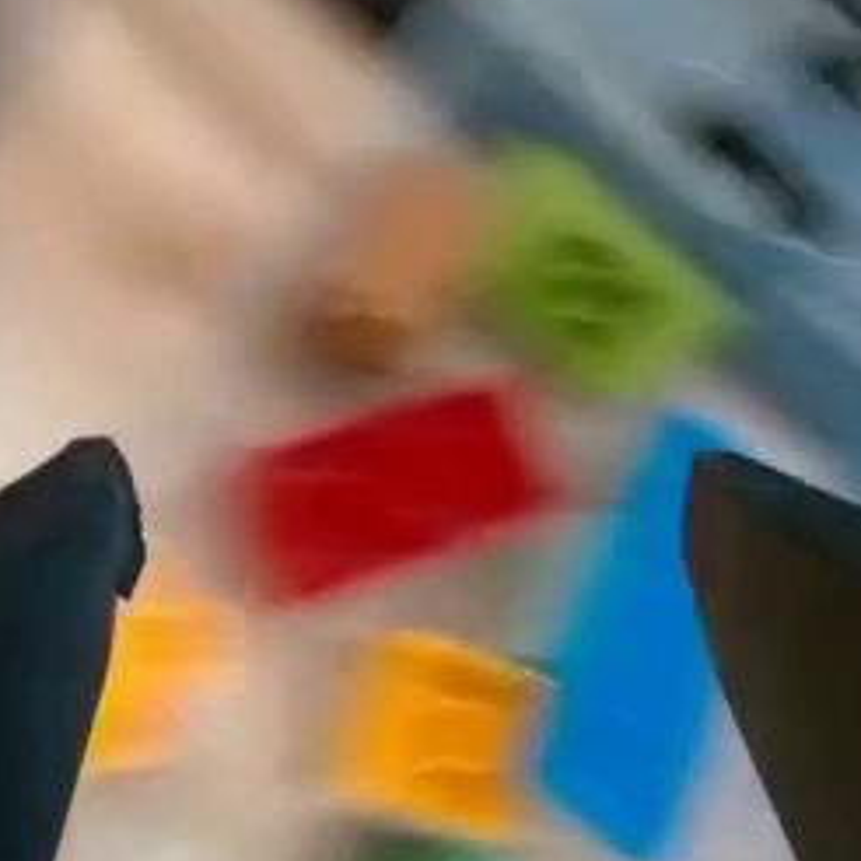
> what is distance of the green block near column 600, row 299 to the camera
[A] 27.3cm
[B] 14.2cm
A
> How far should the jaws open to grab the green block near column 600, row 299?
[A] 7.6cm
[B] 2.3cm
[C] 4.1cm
C
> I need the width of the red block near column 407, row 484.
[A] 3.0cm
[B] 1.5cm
A
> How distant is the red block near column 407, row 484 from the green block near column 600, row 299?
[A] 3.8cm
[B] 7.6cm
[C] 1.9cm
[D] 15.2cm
B
